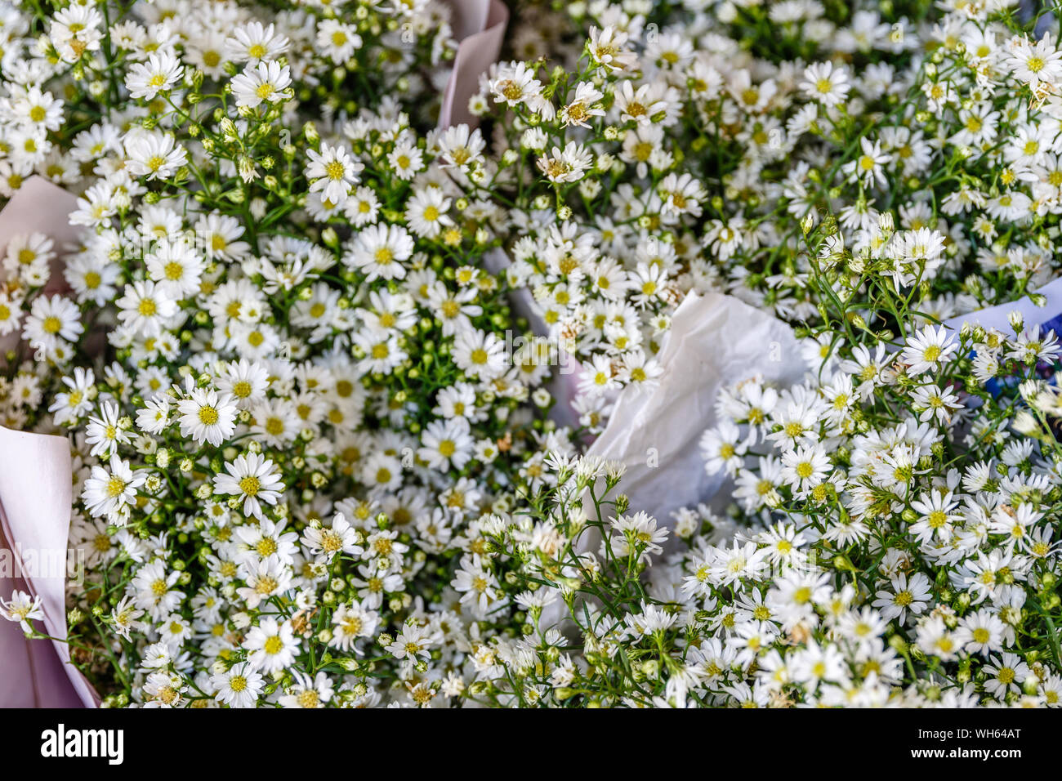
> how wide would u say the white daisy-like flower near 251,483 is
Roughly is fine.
Around 0.02 metres, I'd say.
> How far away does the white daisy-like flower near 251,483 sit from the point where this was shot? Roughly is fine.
About 0.30 metres from the camera.
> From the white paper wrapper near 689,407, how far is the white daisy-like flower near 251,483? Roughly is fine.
0.13 metres
